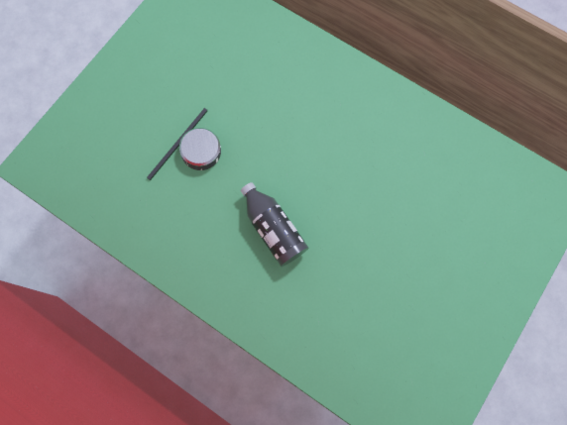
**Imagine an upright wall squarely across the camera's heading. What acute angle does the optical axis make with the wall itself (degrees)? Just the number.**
17

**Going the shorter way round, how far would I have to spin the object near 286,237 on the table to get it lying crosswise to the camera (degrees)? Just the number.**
56

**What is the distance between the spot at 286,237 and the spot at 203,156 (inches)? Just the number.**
10

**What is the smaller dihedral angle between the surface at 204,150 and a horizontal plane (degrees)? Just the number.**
0

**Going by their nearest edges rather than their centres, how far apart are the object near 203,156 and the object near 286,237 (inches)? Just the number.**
3

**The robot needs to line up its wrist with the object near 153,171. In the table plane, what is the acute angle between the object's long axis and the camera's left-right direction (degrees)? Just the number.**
55

